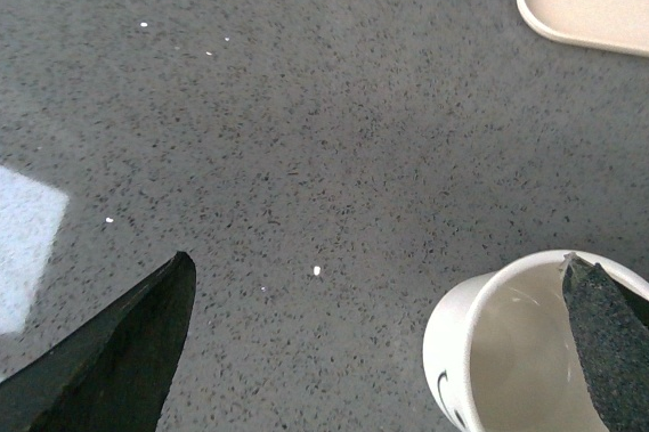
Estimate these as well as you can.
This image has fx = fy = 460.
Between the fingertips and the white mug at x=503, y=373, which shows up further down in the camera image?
the white mug at x=503, y=373
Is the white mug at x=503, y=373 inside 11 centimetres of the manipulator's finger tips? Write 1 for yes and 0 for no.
0
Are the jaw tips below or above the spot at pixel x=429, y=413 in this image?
above
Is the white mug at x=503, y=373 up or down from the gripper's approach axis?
down
